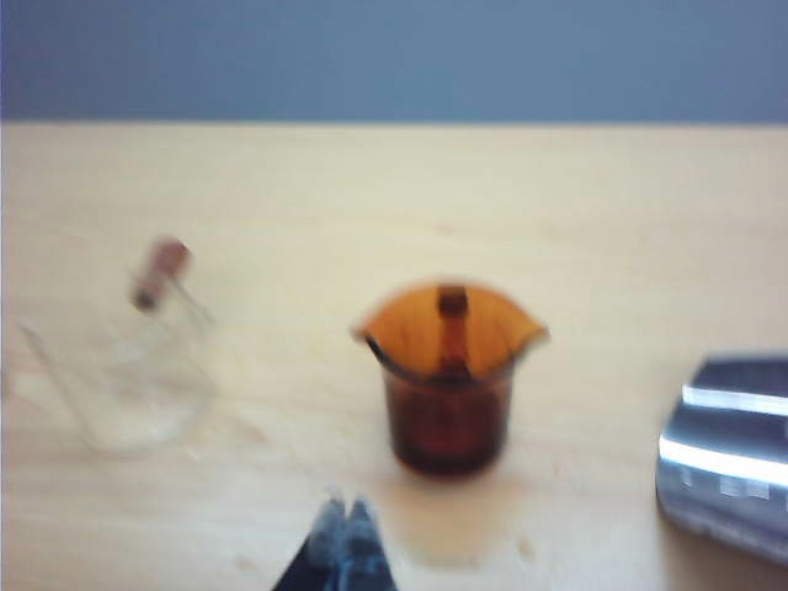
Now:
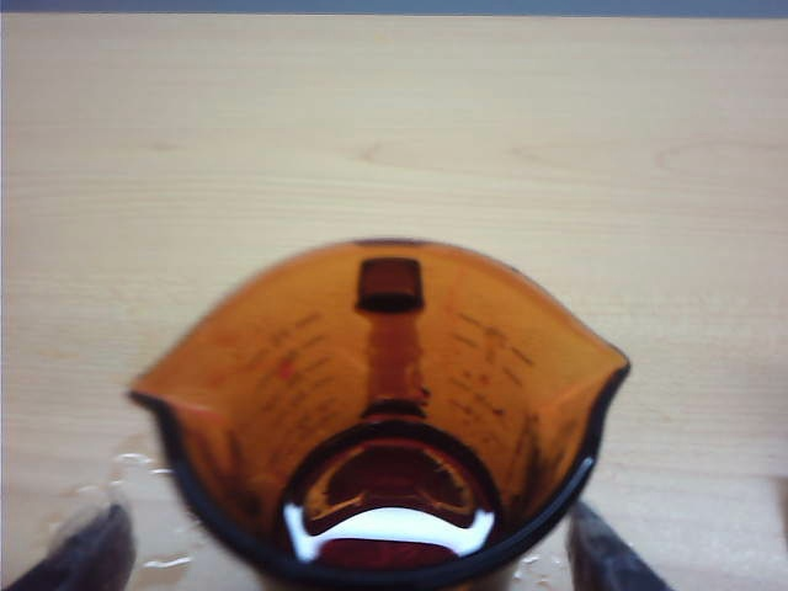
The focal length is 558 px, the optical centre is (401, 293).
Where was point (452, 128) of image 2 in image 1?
[504, 212]
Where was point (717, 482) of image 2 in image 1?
[633, 419]
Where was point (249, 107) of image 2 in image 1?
[368, 196]
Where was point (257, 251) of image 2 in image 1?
[378, 290]
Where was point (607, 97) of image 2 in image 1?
[619, 189]
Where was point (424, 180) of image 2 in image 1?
[482, 247]
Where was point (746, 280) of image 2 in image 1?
[684, 315]
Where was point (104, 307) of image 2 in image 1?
[295, 318]
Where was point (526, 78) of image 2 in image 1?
[561, 173]
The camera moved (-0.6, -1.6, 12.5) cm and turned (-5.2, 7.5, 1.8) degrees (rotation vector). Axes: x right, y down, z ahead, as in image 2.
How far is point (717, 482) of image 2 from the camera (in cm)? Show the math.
In image 1: (633, 419)
Lens distortion: small
With the camera's turn undone = (633, 419) rotated by (5.2, -7.5, -1.8) degrees = (551, 357)
Shift in x = 551 - 717 = -166 px
Pixels from centre = 551 - 401 = 150 px
Depth = (focal length × move right - pixels from centre × move ahead) / shift = (558 × (-0.6) - 150 × 12.5) / (-166) = (-334.8 - 1875) / (-166) = -2209.8 / (-166) = 13.3 cm
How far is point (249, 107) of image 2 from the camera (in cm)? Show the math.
In image 1: (368, 196)
Lens distortion: small
With the camera's turn undone = (368, 196) rotated by (5.2, -7.5, -1.8) degrees = (288, 143)
Shift in x = 288 - 249 = 39 px
Pixels from centre = 288 - 401 = -113 px
Depth = (focal length × move right - pixels from centre × move ahead) / shift = (558 × (-0.6) - (-113) × 12.5) / 39 = (-334.8 - (-1412.5)) / 39 = 1077.7 / 39 = 27.6 cm
